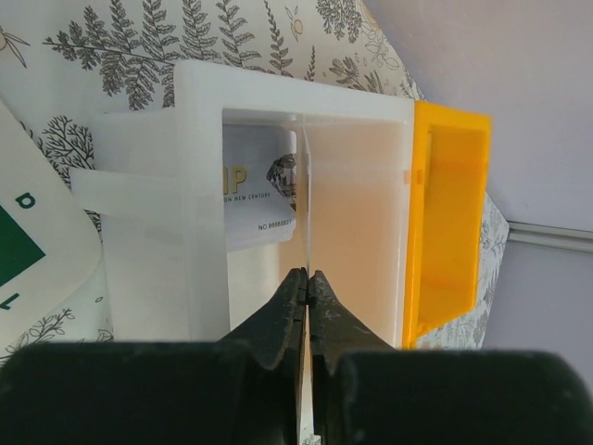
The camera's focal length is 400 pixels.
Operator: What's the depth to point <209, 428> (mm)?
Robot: About 30 millimeters from the camera.
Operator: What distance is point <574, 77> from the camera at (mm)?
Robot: Its depth is about 278 millimeters.
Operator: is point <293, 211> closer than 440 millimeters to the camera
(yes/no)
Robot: yes
